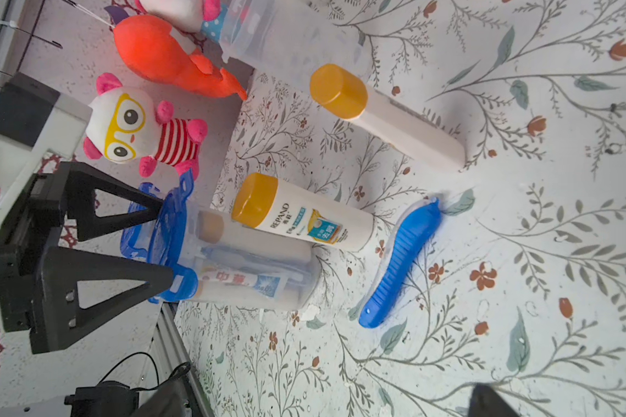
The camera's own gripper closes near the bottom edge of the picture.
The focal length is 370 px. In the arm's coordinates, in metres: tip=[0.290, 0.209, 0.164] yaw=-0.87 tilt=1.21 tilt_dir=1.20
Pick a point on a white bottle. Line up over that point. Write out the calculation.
White bottle: at (343, 93)
Spot straight below the gripper: (580, 414)
Error right in the picture ≈ -0.030 m
Error up in the picture ≈ 0.143 m
Picture right, in the arm's axes = (cos(yaw), sin(yaw)) = (cos(-0.87), sin(-0.87)) = (0.645, -0.764)
Picture up, in the arm's axes = (-sin(yaw), cos(yaw)) = (0.764, 0.645)
Move = error right × picture right + error up × picture up = -0.030 × (0.645, -0.764) + 0.143 × (0.764, 0.645) = (0.090, 0.115) m
Goal = tip + move = (0.290, 0.209) + (0.090, 0.115) = (0.380, 0.324) m
Distance to move = √(0.090² + 0.115²) = 0.146 m
Lined up to begin with (within 0.02 m)? 0.146 ≥ 0.02, so no
